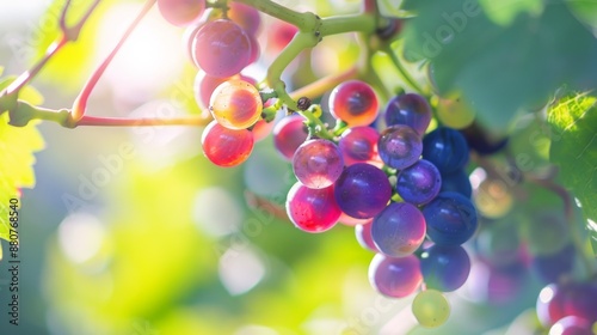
Q1. Checking: how far is the grape cluster at (388, 193) from my camera right now? Roughly is fine. Don't use digits.
A1. fourteen inches

Q2. Checking: how far is the purple grape at (362, 190) from my camera right now? Roughly is fine. Don't use digits.
A2. fourteen inches

Q3. Checking: how far is the red grape at (312, 208) from my camera right now? Roughly is fine. Don't use digits.
A3. fourteen inches

Q4. Checking: how far is the ripe grape at (221, 48) from my camera right now? Roughly is fine. Don't use digits.
A4. thirteen inches

Q5. Checking: how far is the green unripe grape at (455, 113) from my camera right now? Roughly is fine. Don't use digits.
A5. fifteen inches

Q6. Checking: how far is the spot at (346, 42) from my camera right now? Roughly is fine. Don't use digits.
A6. nineteen inches

